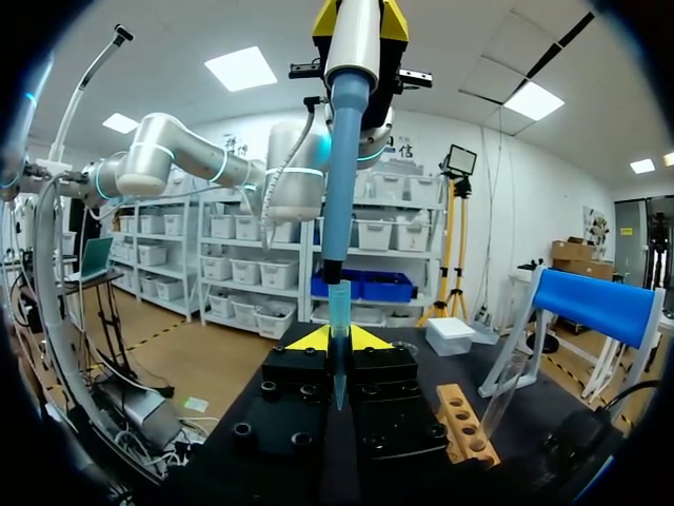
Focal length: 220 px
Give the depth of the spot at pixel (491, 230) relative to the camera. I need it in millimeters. 2237 millimeters
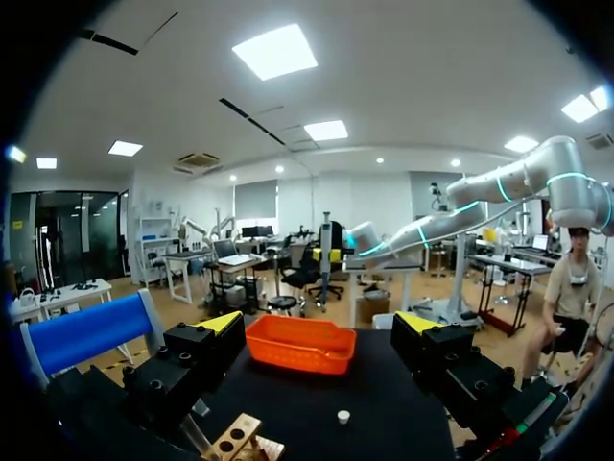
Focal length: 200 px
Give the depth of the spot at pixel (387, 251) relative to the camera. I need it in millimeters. 666 millimeters
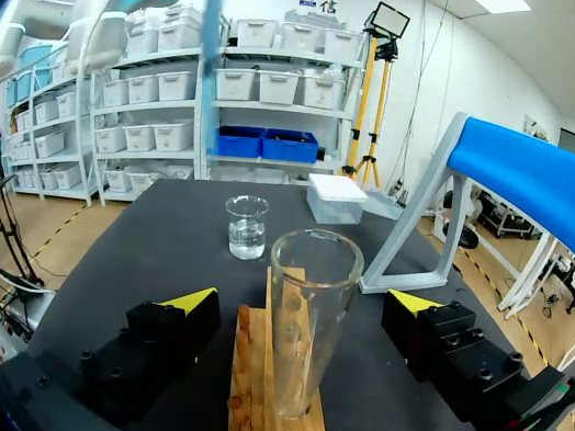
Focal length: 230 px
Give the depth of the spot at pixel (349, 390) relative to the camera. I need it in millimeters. 179 millimeters
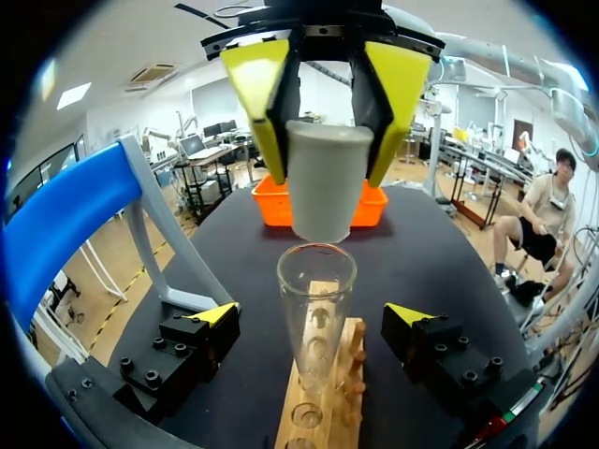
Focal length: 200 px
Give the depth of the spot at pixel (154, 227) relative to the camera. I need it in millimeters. 2117 millimeters
